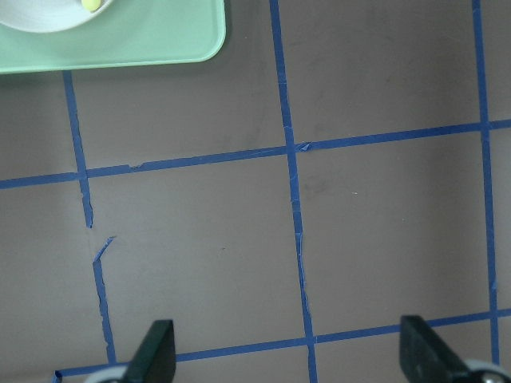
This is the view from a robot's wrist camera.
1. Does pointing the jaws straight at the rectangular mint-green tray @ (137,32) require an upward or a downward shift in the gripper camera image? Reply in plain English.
I'd say up.
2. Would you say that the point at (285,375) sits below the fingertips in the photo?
Yes.
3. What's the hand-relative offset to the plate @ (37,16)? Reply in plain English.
I'd say 257 mm left, 226 mm up and 268 mm forward.
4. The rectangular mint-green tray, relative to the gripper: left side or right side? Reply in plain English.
Looks like left.
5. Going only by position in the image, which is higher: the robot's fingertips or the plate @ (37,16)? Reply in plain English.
In the image, the plate @ (37,16) appears higher than the robot's fingertips.
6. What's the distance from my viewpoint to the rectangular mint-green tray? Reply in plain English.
I'd say 415 mm.
